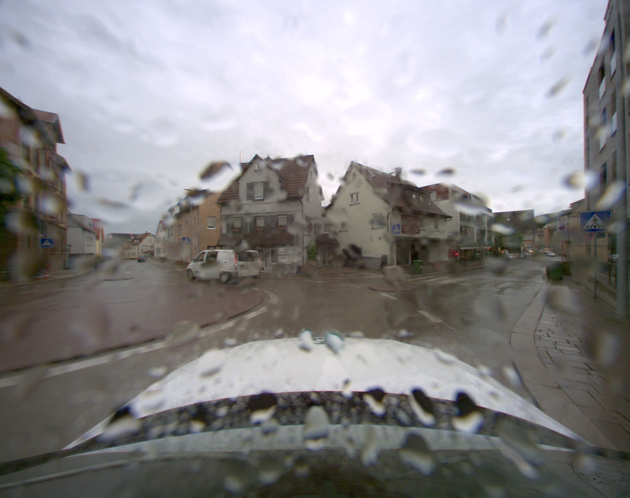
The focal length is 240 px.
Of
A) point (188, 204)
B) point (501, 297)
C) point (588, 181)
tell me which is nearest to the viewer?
point (501, 297)

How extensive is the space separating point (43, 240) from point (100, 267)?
2005 cm

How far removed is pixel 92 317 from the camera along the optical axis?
5.14 meters

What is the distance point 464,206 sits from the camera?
34.7m

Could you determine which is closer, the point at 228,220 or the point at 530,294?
the point at 530,294

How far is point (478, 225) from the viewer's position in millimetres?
38545

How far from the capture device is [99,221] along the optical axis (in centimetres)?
6707

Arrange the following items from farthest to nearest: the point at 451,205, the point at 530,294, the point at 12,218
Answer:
the point at 451,205, the point at 12,218, the point at 530,294

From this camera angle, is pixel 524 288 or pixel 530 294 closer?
pixel 530 294

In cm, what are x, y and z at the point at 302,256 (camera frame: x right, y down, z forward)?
(-125, 69, 1798)

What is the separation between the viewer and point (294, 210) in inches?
704

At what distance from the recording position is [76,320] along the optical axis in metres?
4.99

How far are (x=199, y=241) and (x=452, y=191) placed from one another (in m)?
36.2

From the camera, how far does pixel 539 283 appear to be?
13.2m

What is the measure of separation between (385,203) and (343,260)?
671 cm

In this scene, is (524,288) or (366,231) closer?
(524,288)

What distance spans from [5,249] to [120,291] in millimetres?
15873

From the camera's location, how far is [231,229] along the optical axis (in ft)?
63.2

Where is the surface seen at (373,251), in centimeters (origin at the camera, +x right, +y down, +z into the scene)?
(500, 38, 2163)

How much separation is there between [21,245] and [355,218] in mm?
26301

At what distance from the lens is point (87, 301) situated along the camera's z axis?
7.05m

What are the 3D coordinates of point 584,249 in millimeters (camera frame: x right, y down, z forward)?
(30942, 251, 27524)

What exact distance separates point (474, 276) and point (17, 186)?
1160 inches
